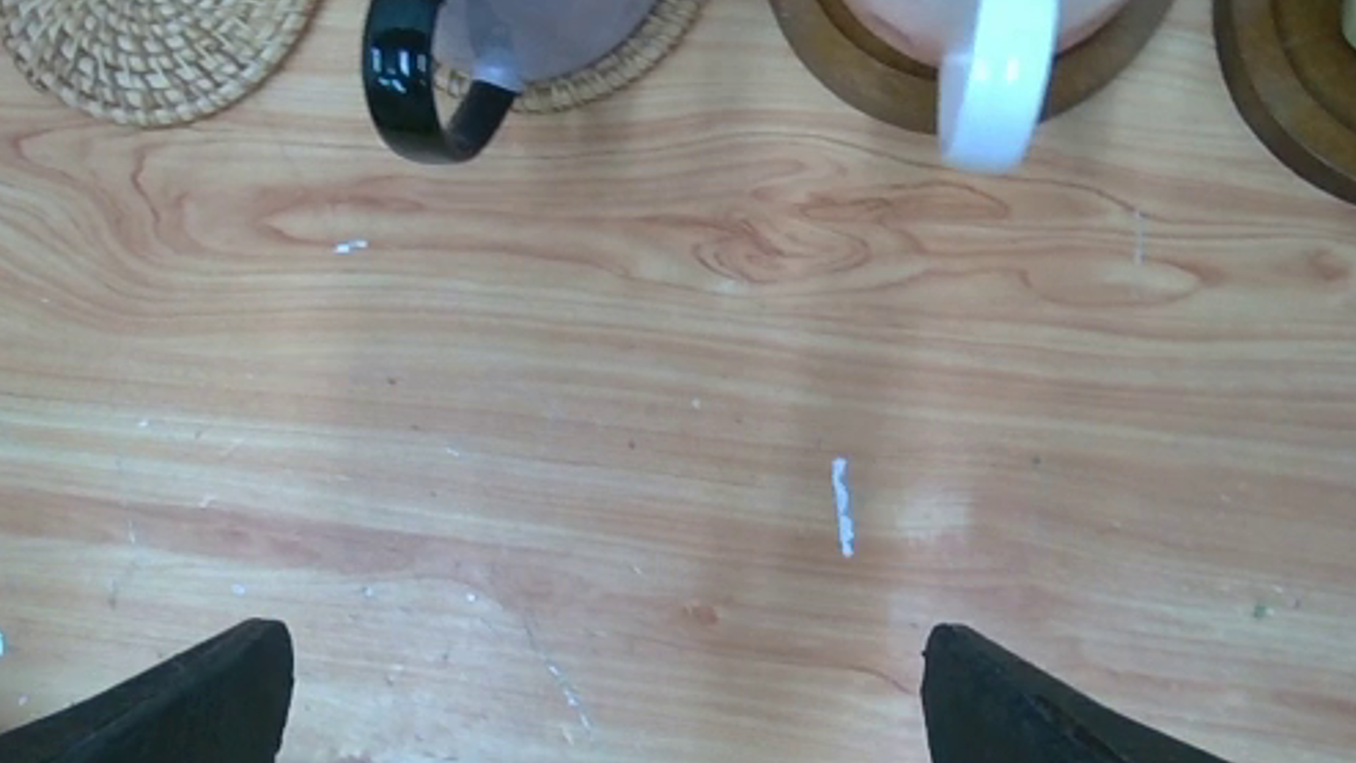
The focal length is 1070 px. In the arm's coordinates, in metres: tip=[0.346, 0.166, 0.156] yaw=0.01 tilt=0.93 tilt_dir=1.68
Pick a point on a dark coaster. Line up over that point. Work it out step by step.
Dark coaster: pixel (1288, 53)
Spot straight below the gripper: (691, 616)
Offset right in the picture ≈ 0.149 m
Offset up in the picture ≈ 0.141 m
Picture right, in the arm's axes = (cos(yaw), sin(yaw)) = (cos(0.01), sin(0.01)) = (1.000, 0.010)
Picture up, in the arm's axes = (-sin(yaw), cos(yaw)) = (-0.010, 1.000)
Move = offset right × picture right + offset up × picture up = 0.149 × (1.000, 0.010) + 0.141 × (-0.010, 1.000) = (0.148, 0.142) m
New position = tip + move = (0.346, 0.166) + (0.148, 0.142) = (0.494, 0.308) m
Distance to move = √(0.148² + 0.142²) = 0.205 m
Lined up already (within 0.02 m)? 0.205 ≥ 0.02, so no
